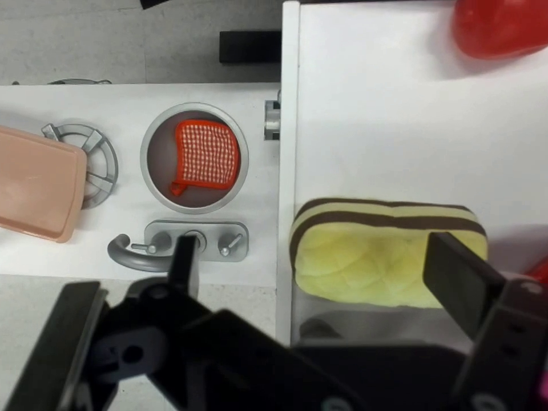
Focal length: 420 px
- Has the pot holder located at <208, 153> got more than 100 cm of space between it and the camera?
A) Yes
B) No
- B
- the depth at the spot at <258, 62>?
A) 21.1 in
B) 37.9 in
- B
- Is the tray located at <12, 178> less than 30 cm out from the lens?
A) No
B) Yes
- A
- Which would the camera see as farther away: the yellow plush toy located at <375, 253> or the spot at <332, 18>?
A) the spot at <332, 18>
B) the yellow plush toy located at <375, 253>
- A
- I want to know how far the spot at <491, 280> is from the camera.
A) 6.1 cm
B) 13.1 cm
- B
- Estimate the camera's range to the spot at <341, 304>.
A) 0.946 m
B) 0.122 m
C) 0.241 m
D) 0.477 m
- C
